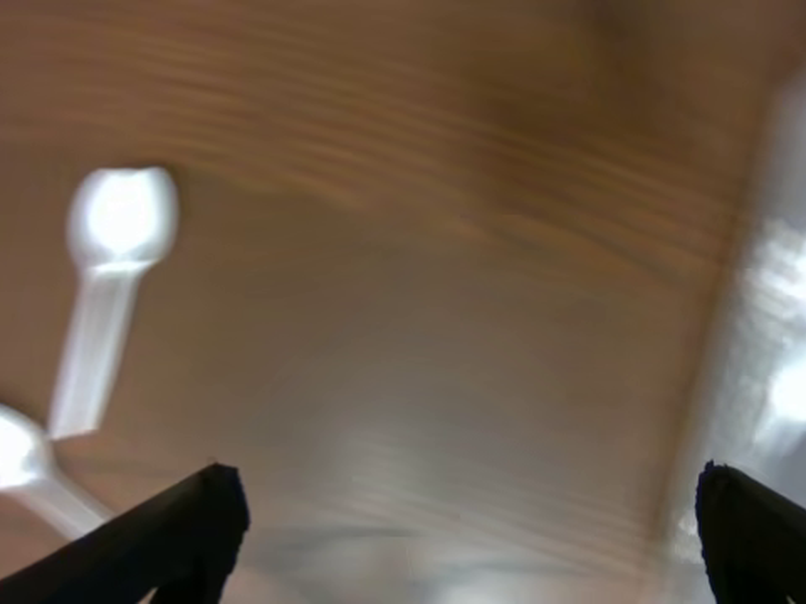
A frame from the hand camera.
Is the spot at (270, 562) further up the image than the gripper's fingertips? no
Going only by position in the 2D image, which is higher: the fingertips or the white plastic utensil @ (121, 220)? the white plastic utensil @ (121, 220)
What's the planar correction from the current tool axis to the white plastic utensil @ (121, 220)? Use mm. left: 214 mm, down: 30 mm
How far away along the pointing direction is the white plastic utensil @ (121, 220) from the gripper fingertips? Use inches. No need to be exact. 10 in
